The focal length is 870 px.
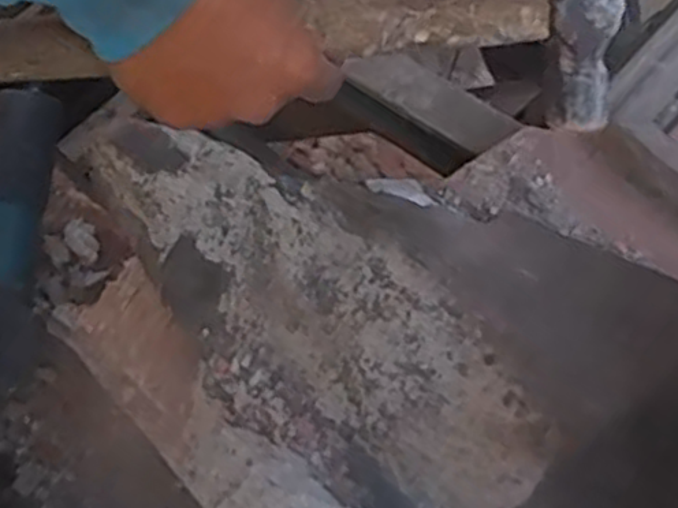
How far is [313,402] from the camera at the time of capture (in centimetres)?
49.9

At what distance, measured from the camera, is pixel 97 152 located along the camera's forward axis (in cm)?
56.9

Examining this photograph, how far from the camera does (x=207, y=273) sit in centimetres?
53.8

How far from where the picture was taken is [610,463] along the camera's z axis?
438mm

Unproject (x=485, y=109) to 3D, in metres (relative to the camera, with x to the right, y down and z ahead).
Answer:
(0.105, -0.107, 0.654)

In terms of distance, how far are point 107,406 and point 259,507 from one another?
15.42 inches

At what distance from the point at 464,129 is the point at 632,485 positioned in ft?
0.97

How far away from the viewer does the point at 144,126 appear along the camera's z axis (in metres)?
0.56

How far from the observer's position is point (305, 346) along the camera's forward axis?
0.50m

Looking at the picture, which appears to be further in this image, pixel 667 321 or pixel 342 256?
pixel 342 256

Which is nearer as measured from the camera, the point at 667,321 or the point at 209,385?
the point at 667,321

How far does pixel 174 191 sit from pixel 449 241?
0.17m

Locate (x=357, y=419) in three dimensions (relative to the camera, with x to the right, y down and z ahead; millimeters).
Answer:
(7, 84, 481)

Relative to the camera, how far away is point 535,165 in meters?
0.56

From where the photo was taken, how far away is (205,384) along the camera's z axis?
20.76 inches

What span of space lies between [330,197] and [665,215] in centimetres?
19.0

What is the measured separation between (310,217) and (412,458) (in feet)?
0.48

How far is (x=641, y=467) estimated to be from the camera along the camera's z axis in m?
0.43

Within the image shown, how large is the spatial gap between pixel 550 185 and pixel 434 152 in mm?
92

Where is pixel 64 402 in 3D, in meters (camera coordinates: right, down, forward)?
(-0.248, 0.133, 0.790)
